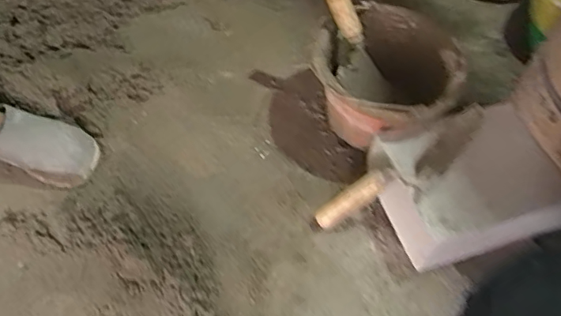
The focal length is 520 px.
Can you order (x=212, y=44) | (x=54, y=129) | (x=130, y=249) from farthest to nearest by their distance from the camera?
(x=212, y=44) > (x=54, y=129) > (x=130, y=249)

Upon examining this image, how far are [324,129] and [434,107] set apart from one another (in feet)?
0.721

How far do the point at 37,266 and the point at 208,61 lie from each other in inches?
18.66

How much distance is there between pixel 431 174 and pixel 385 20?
323 mm

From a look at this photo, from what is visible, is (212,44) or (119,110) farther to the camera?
(212,44)

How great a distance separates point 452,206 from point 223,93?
18.00 inches

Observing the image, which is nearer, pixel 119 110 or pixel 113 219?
pixel 113 219

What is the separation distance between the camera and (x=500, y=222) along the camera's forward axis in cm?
73.5

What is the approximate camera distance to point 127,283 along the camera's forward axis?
728mm

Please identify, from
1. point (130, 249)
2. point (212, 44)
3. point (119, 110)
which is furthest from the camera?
point (212, 44)

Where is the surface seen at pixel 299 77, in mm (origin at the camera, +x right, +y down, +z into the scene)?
(36, -150, 977)

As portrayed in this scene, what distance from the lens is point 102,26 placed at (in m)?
1.004

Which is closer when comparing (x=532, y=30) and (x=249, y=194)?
(x=249, y=194)

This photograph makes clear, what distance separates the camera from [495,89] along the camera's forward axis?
1018mm

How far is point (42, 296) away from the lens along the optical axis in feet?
2.372

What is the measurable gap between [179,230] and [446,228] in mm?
388

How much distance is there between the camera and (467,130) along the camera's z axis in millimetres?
721

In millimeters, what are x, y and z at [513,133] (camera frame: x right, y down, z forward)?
(368, -38, 823)

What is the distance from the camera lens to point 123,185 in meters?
0.843

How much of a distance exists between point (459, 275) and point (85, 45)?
0.781 meters

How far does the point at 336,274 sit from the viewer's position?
0.778 metres

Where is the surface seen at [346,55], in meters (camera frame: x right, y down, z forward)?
(0.115, -0.178, 0.909)

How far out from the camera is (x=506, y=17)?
110.3cm
